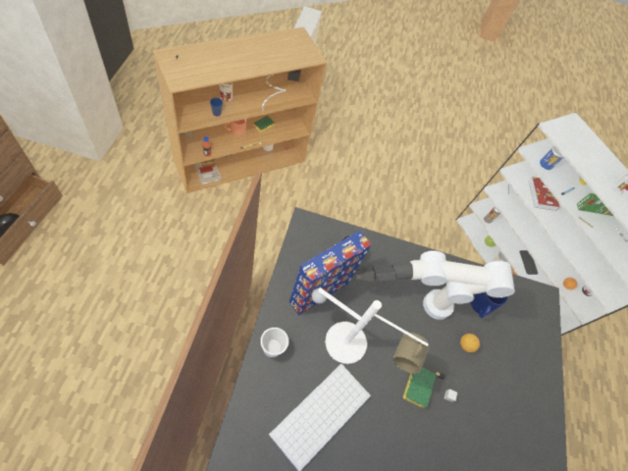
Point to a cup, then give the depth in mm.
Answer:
[274, 341], 1384 mm

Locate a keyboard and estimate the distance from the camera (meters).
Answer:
(319, 417), 1.287 meters

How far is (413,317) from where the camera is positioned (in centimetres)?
150.7

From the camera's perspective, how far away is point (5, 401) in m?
1.958

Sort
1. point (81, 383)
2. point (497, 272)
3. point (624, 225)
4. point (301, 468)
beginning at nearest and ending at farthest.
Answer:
point (301, 468) → point (497, 272) → point (624, 225) → point (81, 383)

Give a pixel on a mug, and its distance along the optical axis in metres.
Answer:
(485,304), 1.496 metres

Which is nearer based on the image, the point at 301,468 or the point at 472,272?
the point at 301,468

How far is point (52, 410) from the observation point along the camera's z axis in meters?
1.971

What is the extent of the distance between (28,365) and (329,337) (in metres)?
1.552

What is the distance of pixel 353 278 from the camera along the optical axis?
1.544m

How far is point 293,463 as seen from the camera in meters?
1.218

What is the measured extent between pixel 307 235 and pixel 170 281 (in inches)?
43.12

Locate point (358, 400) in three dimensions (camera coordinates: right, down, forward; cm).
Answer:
(13.6, 50.4, 132.6)

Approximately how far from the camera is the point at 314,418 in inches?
50.43

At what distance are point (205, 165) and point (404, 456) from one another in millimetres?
2048

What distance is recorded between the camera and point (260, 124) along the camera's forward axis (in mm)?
2603

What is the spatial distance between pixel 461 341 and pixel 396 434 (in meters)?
0.374

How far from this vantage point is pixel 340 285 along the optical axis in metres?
1.472

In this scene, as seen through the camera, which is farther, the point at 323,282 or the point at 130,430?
the point at 130,430

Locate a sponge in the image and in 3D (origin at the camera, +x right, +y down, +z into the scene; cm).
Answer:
(420, 388), at (33.3, 47.8, 136.2)

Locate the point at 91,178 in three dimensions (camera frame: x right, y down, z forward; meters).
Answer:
(-1.318, -0.340, 2.581)
